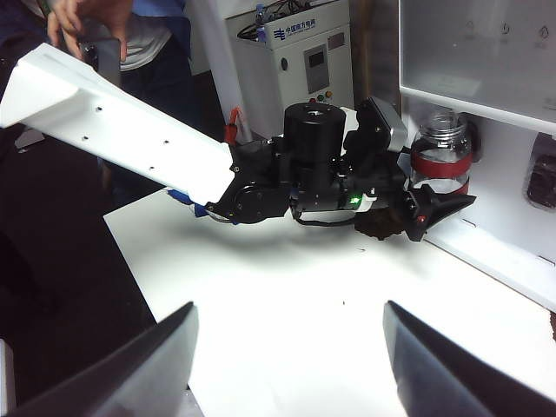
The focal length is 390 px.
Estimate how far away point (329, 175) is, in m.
0.424
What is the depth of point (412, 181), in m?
0.475
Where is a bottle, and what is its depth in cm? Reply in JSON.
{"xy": [440, 148], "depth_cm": 42.7}
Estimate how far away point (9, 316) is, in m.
1.667
